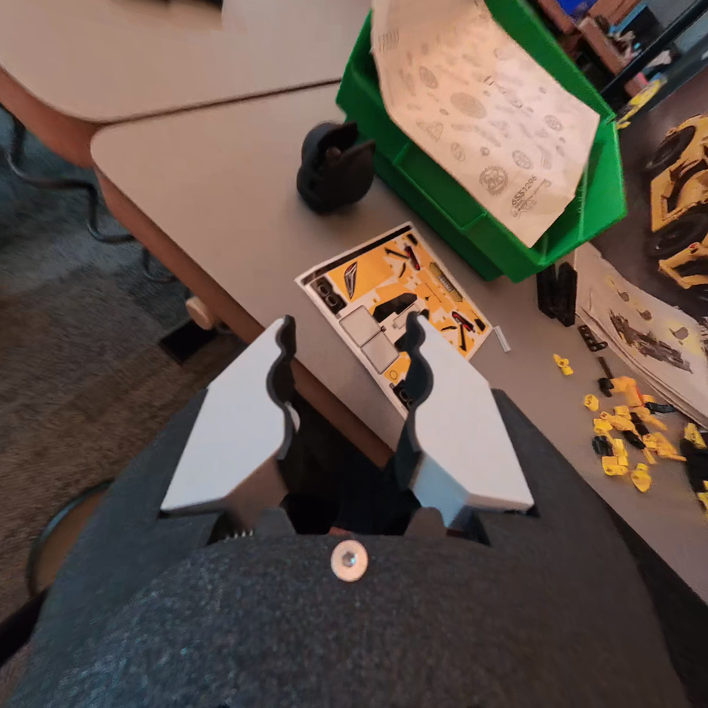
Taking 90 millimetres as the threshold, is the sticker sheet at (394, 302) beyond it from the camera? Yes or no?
yes
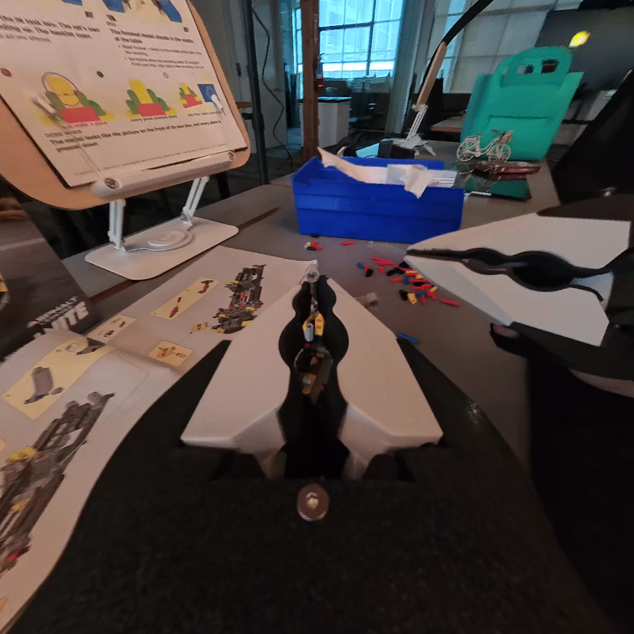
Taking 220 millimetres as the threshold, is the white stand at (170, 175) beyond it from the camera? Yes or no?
yes
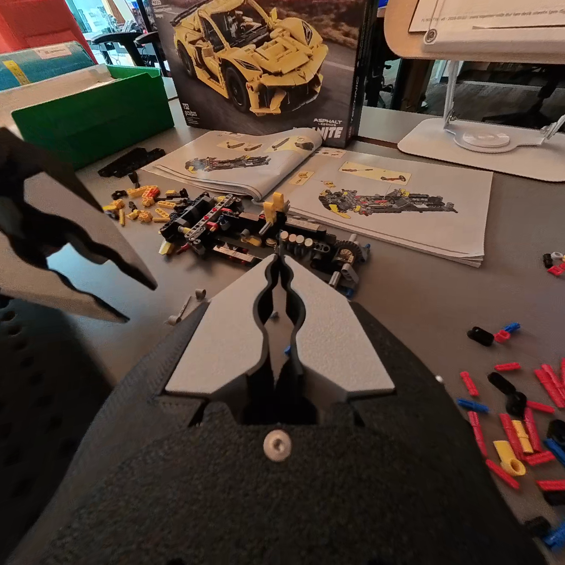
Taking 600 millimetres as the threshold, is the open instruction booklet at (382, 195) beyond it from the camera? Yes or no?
no
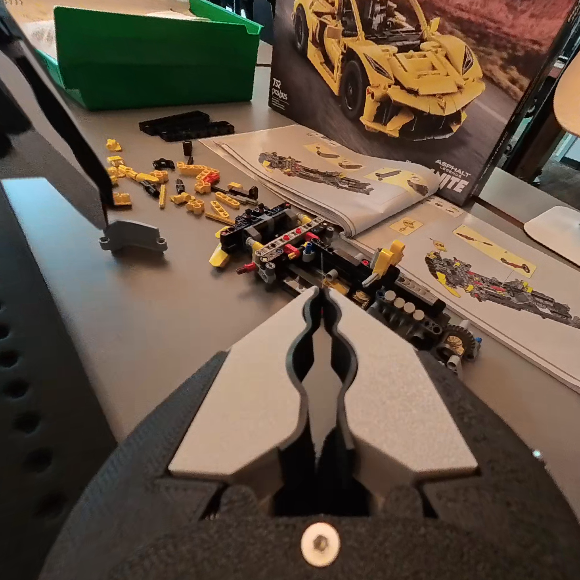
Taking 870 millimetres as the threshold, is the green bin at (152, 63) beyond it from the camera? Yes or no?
no
